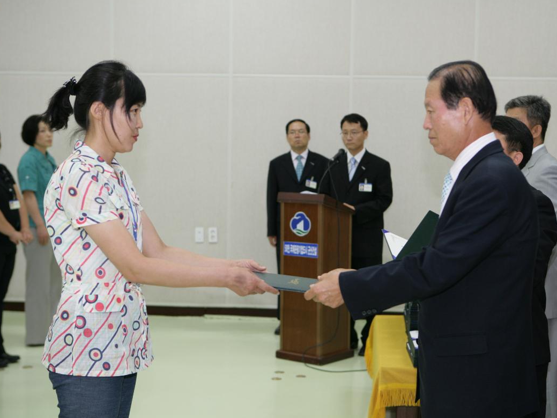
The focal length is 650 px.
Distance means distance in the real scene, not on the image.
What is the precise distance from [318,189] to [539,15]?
296cm

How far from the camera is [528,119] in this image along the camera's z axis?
2986 mm

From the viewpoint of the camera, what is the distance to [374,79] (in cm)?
637

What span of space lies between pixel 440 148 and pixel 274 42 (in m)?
4.92

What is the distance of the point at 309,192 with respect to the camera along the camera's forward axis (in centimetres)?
492

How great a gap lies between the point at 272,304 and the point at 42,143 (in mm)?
2698

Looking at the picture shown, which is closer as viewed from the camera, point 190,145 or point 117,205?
point 117,205

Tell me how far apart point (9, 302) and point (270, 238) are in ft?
9.55

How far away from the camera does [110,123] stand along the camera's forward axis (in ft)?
5.82

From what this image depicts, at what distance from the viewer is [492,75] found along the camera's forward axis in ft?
20.5

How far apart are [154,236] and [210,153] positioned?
4591 mm

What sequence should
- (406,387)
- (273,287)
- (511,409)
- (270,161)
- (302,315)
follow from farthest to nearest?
(270,161) → (302,315) → (406,387) → (273,287) → (511,409)

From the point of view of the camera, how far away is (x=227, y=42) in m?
6.52

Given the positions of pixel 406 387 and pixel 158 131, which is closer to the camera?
pixel 406 387

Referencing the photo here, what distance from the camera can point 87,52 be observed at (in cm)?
667

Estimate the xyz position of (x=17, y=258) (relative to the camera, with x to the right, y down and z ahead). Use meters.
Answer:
(-2.68, 0.51, 6.81)

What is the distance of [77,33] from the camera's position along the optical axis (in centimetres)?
666

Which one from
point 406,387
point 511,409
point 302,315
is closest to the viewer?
point 511,409

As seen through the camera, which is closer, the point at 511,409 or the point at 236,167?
the point at 511,409

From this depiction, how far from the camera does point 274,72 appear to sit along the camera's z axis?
6.50m

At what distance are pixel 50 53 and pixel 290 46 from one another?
2448mm

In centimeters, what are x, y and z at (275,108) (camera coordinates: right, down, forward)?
(-3, -101, 651)

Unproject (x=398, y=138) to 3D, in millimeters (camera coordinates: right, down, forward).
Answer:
(1175, -691, 6377)
